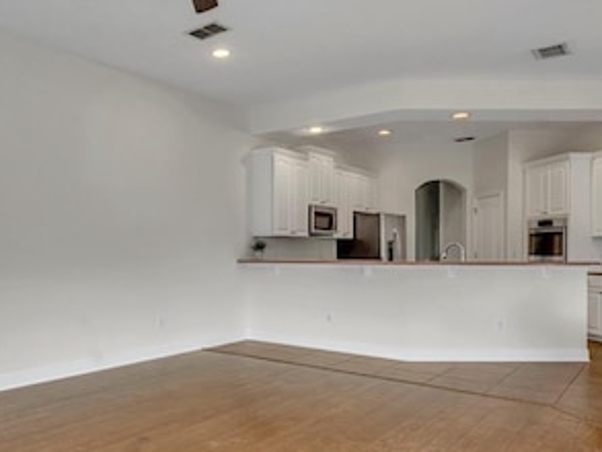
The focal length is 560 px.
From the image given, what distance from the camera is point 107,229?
5189mm

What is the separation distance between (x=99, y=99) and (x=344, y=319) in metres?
3.54

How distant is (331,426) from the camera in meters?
3.77

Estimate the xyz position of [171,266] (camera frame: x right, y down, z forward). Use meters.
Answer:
(-1.44, 0.44, 6.00)

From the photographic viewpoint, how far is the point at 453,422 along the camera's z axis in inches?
158

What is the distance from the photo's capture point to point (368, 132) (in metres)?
8.54

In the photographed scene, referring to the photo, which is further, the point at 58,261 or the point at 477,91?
the point at 477,91

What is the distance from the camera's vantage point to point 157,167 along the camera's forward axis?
5845mm

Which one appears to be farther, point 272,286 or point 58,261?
point 272,286

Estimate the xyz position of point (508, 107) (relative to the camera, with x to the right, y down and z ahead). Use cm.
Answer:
(200, -119, 651)

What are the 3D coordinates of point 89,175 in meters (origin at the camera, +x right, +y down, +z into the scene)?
(-2.00, -0.48, 5.01)

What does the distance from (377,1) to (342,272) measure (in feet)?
10.2

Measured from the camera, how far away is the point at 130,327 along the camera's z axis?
541 cm

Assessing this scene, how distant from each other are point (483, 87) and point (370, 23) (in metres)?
2.12

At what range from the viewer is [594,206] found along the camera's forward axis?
8101 millimetres

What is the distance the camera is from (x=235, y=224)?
23.2ft

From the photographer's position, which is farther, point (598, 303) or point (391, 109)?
point (598, 303)

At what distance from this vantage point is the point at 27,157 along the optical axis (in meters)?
4.41

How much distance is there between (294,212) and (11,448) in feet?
16.5

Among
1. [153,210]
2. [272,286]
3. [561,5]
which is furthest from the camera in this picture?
[272,286]

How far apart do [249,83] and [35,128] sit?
2.47 metres

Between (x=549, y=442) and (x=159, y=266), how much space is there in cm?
371

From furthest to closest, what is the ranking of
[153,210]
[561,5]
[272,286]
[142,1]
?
[272,286] → [153,210] → [561,5] → [142,1]
